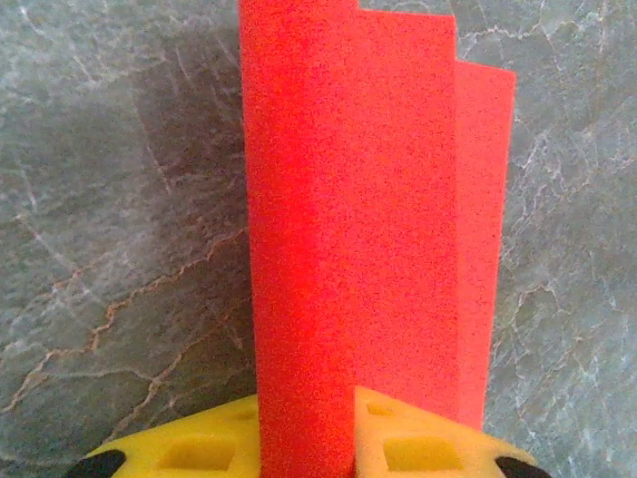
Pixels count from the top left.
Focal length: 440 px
From the camera's point of view, which is nearer: pixel 544,15 or pixel 22,438? Answer: pixel 22,438
Kindly provide the distance between pixel 66,100 and pixel 551,174. I need it in cm. Number only. Answer: 13.3
Pixel 507,40 is how far from the camera (cm)? Number only. Answer: 11.8
Pixel 410,179 is less than 7 cm from camera, true? (yes/no) Answer: no
Estimate the distance from the camera to pixel 551,174. I need it in cm. Number only. Answer: 13.8
What's the z-distance of pixel 66,100 from the camera (cm)? Number only. Answer: 6.4
